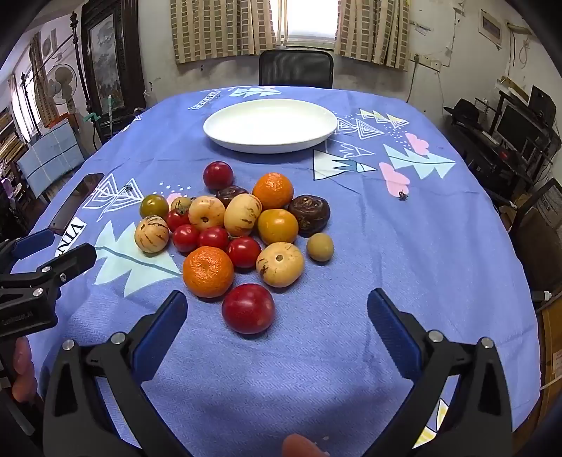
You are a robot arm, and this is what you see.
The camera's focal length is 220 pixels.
Operator: How broad is the red plum?
Robot: 0.040m
Operator: Distance from camera: which is greater, the red plum or the empty white oval plate?
Robot: The empty white oval plate
